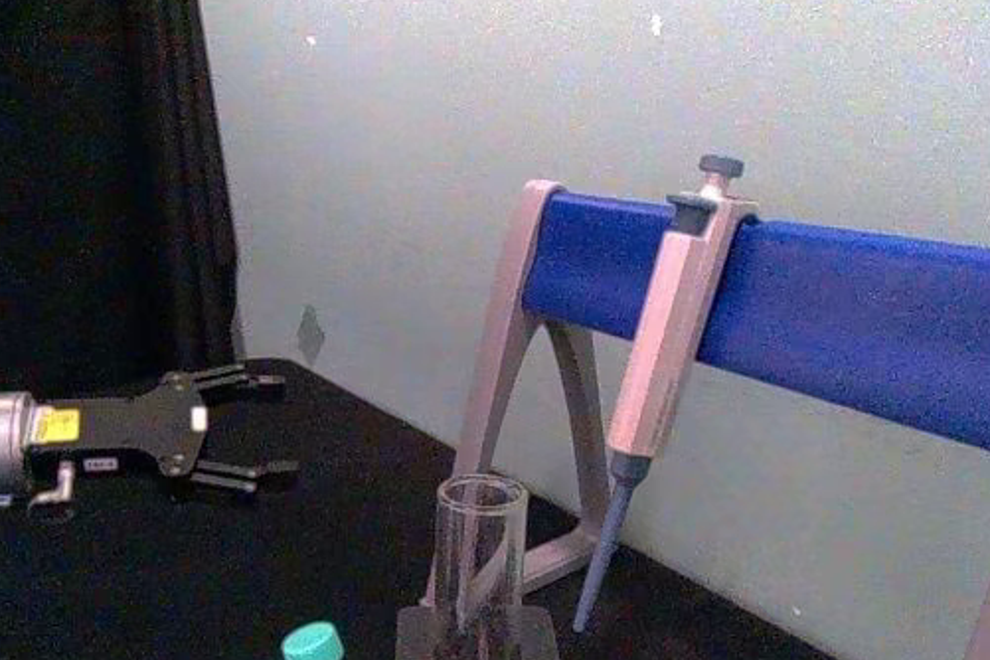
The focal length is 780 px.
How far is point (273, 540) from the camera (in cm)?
59.4
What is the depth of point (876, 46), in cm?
38.2
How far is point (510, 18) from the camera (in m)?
0.57
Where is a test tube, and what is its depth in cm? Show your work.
Location: (479, 526)
Edge pixels: (437, 629), (518, 633)
Apparent size = sqrt((518 - 437)**2 + (633 - 629)**2) = 81 px
True size ~ 1.5 cm
Depth = focal length * true size / apparent size = 780 * 1.5 / 81 = 14.4 cm
